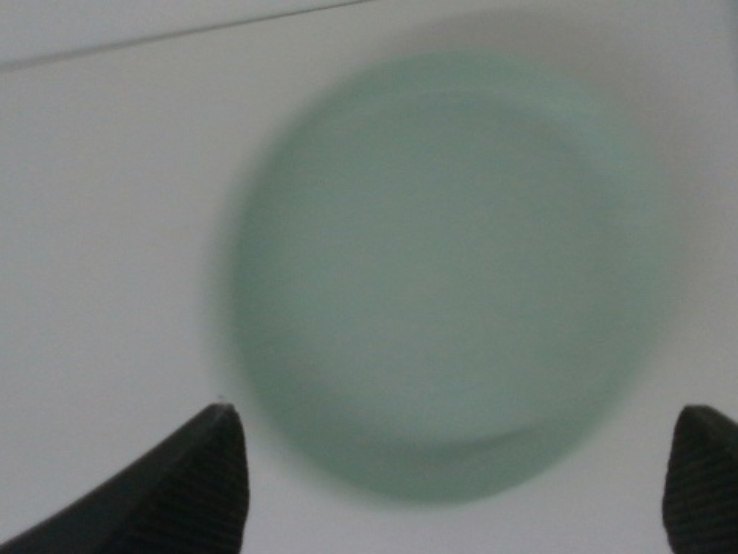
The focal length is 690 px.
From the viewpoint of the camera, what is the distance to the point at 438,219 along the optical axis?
0.978ft

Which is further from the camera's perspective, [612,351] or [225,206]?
[225,206]

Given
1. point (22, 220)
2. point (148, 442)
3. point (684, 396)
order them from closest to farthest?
point (684, 396)
point (148, 442)
point (22, 220)

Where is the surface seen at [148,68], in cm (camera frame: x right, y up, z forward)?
(-10.1, 9.6, 32.8)

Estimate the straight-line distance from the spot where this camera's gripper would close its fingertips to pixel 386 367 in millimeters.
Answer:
174

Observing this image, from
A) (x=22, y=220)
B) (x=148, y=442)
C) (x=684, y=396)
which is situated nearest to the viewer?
(x=684, y=396)

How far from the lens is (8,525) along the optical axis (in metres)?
0.306

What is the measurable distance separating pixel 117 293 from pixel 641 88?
246 mm

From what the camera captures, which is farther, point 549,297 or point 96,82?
point 96,82

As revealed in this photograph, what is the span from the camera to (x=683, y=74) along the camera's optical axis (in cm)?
29.4

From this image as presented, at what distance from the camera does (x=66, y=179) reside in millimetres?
326

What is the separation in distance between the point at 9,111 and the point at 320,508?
23.1cm

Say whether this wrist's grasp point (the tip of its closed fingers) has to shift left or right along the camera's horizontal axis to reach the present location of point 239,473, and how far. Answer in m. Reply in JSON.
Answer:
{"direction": "left", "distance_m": 0.035}

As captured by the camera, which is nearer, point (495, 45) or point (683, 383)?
point (683, 383)

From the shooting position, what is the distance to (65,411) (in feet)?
1.019

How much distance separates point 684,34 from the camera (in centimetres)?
29.6

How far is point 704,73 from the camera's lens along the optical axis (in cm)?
29.3

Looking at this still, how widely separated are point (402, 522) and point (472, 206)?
0.135 m

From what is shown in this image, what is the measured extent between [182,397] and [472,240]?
0.142m

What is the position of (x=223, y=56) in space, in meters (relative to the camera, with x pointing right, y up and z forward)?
(-0.066, 0.101, 0.324)

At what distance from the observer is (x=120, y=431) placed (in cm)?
30.6

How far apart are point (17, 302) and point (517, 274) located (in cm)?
22.2

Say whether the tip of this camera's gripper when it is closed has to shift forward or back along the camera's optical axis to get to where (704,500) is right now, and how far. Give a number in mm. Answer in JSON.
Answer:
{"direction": "back", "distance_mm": 18}

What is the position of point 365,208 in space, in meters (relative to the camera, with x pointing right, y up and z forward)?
(-0.002, 0.030, 0.303)

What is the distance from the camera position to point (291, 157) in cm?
31.1

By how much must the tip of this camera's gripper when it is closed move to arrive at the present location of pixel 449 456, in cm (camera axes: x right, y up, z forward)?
(1.9, -4.1, 16.6)

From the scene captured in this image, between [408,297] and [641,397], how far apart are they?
0.104 meters
